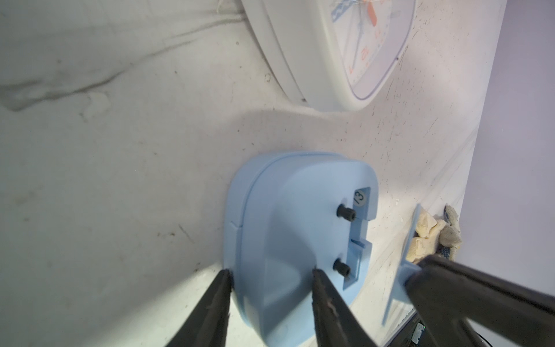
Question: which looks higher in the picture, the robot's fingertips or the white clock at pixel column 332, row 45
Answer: The white clock at pixel column 332, row 45

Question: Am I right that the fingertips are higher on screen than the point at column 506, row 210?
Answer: No

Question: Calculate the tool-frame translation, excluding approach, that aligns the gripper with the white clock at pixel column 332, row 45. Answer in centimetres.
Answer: Right by 2.3cm, up by 9.5cm

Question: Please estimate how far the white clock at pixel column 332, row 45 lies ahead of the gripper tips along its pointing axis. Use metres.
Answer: About 0.025m

